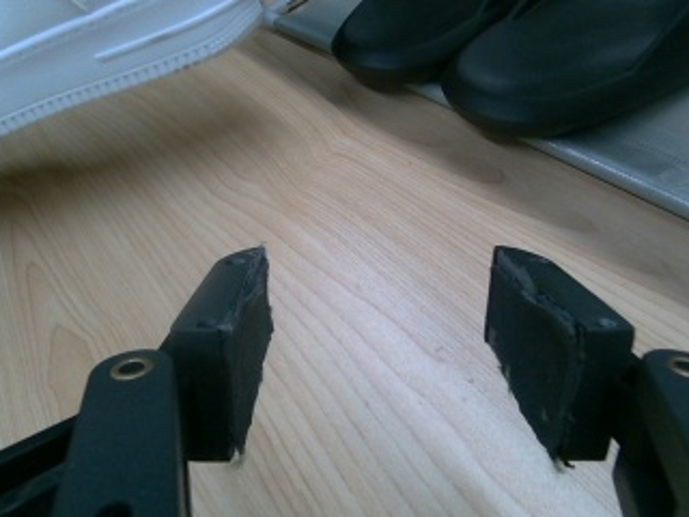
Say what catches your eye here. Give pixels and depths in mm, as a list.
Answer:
- black shoes (554, 48): 238 mm

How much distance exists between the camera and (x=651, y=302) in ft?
0.61

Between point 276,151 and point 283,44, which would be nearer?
point 276,151

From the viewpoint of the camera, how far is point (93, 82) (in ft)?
0.76

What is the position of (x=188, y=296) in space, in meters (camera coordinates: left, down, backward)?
(0.079, 0.019, -0.235)

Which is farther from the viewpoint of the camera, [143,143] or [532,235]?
[143,143]

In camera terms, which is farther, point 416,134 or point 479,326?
point 416,134

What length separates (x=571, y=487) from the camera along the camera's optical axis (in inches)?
6.05

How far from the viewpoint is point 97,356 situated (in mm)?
224

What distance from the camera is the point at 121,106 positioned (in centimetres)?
36.1

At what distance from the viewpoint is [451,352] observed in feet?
0.62

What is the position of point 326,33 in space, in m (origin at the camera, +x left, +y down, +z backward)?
(0.014, -0.170, -0.351)

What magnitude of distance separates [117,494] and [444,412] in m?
0.14

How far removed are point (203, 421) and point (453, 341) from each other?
0.14 meters

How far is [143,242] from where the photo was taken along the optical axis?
0.27 meters

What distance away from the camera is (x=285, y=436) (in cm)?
18.3

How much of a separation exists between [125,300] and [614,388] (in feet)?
0.75

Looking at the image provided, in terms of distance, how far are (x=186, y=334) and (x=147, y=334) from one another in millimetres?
172
